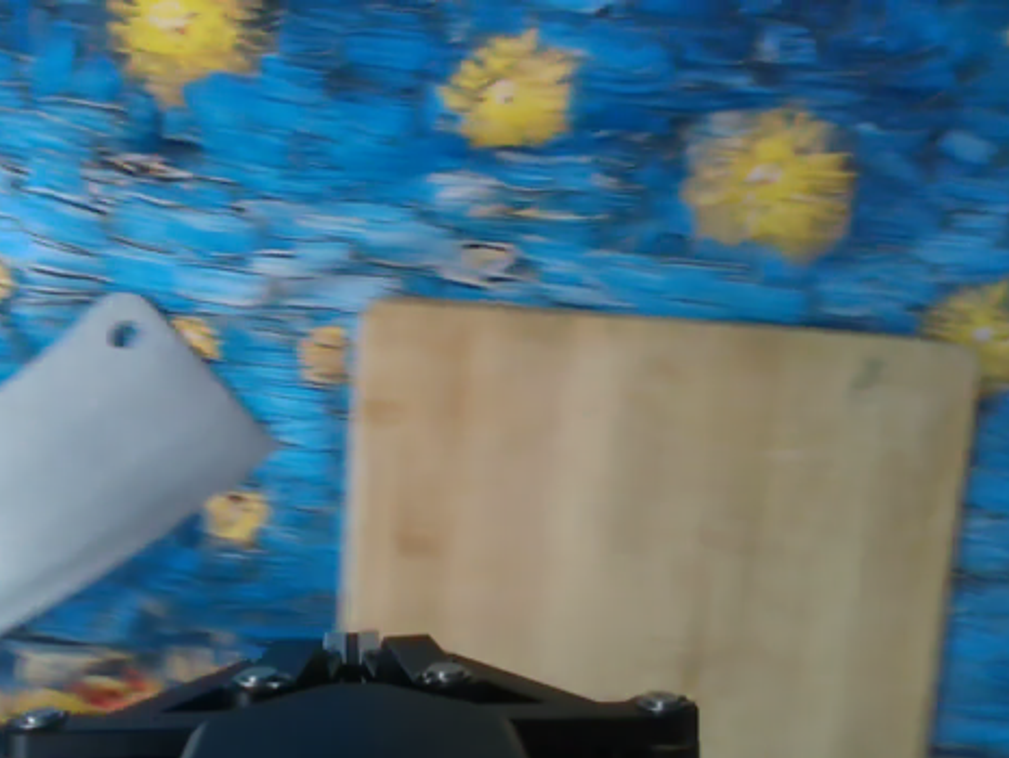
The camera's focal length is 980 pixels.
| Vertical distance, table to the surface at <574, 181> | 0.0 in |
